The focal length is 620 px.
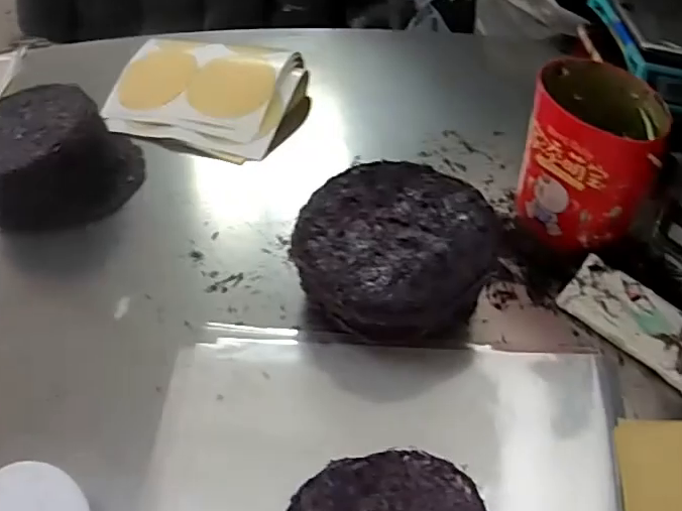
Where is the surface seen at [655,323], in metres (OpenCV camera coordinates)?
(0.375, 0.069, 0.656)

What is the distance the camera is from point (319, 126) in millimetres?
974

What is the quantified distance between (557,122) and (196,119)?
51.1 cm

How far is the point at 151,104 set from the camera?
0.917m

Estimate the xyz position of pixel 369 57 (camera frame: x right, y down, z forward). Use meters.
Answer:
(0.064, -0.351, 1.074)

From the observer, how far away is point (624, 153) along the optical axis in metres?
0.646

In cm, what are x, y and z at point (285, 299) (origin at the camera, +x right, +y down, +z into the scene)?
(-6.3, 5.0, 70.1)

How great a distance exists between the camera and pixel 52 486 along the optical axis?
50.5 cm

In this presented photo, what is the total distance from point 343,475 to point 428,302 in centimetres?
17.9

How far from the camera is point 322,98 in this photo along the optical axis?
1.002 metres

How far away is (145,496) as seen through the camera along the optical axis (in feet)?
1.723

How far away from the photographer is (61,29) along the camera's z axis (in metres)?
1.824

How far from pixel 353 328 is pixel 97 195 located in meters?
0.404

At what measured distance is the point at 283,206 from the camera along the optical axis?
808mm

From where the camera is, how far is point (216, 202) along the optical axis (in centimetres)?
80.2
